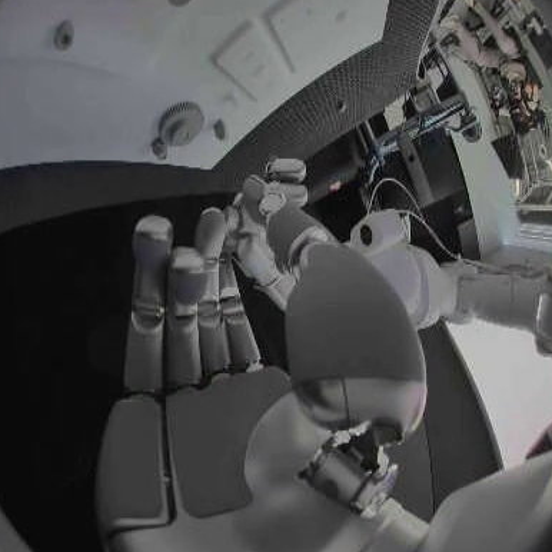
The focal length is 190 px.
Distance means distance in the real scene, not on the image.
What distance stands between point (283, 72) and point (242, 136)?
14.0 cm

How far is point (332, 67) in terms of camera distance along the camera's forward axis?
0.234 m

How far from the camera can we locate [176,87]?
5.83 inches

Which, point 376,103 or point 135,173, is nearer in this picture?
point 135,173

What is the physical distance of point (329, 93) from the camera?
31.0cm

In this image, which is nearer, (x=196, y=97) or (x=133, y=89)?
(x=133, y=89)

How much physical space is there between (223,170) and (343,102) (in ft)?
1.046

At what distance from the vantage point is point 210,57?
0.450 ft

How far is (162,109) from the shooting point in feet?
0.532

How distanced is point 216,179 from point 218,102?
24.9 cm

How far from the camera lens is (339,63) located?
0.228m

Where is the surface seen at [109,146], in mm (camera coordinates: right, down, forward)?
(-196, -120, 152)

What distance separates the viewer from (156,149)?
19.9 centimetres

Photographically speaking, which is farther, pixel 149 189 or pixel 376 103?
pixel 376 103

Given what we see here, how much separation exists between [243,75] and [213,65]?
0.140ft

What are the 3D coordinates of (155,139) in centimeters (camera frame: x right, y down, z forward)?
(-15.9, -14.3, 19.6)

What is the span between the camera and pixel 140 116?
0.493 feet

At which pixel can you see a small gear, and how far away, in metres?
(180, 129), 0.190 metres
